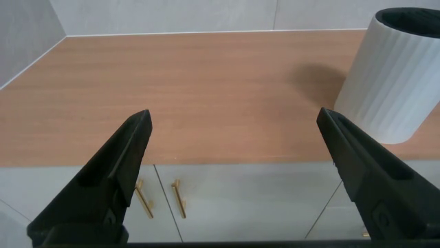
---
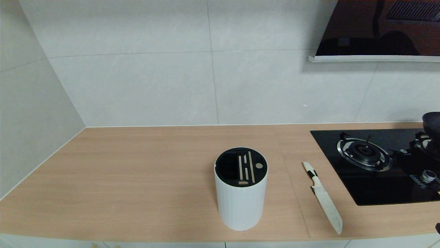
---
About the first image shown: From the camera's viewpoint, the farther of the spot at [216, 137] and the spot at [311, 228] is the spot at [311, 228].
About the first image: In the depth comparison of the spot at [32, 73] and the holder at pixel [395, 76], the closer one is the holder at pixel [395, 76].
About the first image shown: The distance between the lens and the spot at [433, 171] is 461 millimetres.
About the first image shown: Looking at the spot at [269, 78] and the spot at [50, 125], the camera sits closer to the spot at [50, 125].
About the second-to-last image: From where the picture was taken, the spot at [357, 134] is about 99 millimetres away.
